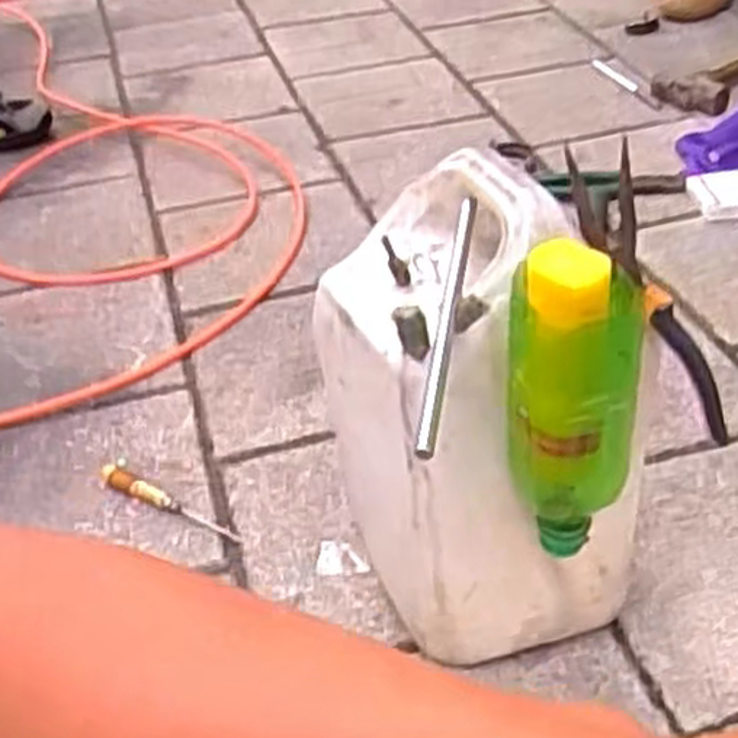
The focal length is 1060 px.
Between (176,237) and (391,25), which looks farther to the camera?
(391,25)

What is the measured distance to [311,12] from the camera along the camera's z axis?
1892 millimetres

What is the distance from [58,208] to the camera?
134.0 centimetres

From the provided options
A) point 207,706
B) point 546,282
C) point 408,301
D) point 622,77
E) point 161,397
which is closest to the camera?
point 207,706

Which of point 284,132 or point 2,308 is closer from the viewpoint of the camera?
point 2,308

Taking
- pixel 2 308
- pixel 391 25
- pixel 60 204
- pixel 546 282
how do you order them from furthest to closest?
pixel 391 25
pixel 60 204
pixel 2 308
pixel 546 282

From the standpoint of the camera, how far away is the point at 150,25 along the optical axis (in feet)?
5.93

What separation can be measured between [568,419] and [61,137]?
1.09 m

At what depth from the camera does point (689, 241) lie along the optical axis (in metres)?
1.15

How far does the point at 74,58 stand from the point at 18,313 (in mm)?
718

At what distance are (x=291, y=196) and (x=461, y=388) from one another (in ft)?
2.54

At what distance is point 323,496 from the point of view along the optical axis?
2.858ft

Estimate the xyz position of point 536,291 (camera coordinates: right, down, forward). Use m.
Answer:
(0.080, -0.037, 0.499)

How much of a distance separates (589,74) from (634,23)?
19.3cm

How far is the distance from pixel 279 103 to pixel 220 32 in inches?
12.90

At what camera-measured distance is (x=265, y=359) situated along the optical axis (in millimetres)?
1027

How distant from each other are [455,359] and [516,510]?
0.387 ft

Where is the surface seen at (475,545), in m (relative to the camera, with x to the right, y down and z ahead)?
(0.067, 0.110, 0.655)

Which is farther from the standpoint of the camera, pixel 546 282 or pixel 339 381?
pixel 339 381

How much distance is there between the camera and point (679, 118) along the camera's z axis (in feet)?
4.57

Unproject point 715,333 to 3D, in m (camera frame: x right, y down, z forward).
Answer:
(0.330, -0.034, 0.997)

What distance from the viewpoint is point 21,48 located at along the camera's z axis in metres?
1.75

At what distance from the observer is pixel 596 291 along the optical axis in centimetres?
48.4
